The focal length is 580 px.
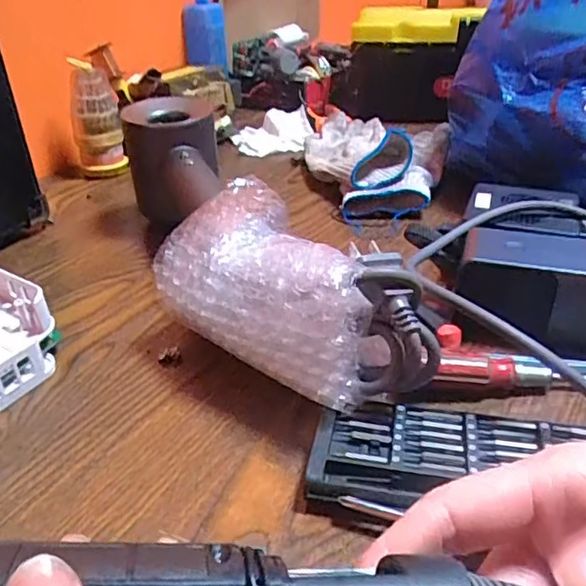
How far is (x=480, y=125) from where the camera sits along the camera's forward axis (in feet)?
1.701

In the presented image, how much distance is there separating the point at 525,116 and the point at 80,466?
41.4 centimetres

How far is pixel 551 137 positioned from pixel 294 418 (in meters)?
0.312

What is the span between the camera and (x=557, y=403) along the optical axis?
323 millimetres

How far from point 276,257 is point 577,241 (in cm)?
20.4

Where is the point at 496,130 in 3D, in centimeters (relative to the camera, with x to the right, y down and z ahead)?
(17.7, -14.1, 50.6)

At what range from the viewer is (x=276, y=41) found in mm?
819

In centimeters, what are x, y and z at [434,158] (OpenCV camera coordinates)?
(14.5, -13.8, 59.8)

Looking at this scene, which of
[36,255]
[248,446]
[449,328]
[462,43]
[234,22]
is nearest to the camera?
[248,446]

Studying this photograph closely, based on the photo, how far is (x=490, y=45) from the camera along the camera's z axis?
0.499 m

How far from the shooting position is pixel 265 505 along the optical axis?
270mm

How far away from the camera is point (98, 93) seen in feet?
1.930

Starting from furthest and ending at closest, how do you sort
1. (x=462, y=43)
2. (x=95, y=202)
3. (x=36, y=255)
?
(x=462, y=43) > (x=95, y=202) > (x=36, y=255)

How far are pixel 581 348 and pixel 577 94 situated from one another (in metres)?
0.209

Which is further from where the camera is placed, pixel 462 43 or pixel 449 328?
pixel 462 43

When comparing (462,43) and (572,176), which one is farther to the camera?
(462,43)

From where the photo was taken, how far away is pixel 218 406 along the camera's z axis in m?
0.325

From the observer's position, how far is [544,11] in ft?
1.508

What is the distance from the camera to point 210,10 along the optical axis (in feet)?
2.309

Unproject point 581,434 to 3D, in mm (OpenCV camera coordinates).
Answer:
(141, 69, 284)

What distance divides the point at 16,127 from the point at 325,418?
35.6 centimetres

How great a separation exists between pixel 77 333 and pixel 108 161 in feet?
0.928

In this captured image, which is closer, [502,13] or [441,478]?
[441,478]
